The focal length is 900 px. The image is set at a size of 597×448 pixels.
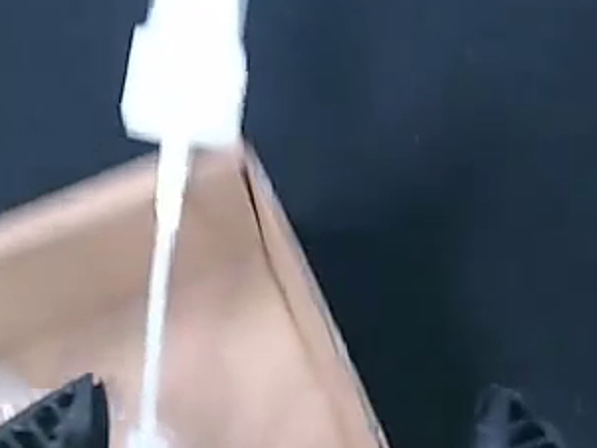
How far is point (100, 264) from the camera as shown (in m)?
0.210

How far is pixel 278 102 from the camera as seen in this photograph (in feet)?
0.789

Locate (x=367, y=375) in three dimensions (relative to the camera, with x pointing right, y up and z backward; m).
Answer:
(0.016, -0.036, -0.214)

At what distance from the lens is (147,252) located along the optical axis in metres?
0.213

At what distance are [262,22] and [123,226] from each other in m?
0.078

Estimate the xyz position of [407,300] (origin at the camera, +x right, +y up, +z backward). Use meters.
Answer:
(0.026, -0.018, -0.220)

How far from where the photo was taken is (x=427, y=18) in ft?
0.802

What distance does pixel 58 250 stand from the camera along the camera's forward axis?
0.657ft

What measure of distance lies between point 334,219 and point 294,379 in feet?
0.140

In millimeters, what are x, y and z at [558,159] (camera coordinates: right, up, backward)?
(61, 15, -229)

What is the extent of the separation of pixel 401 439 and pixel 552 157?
3.04 inches

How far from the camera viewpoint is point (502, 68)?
23.8cm

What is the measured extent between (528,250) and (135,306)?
9.5 cm

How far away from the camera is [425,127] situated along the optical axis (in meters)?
0.235

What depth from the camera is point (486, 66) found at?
23.9cm

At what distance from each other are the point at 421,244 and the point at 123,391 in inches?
3.18

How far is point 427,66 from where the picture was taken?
24.0 centimetres
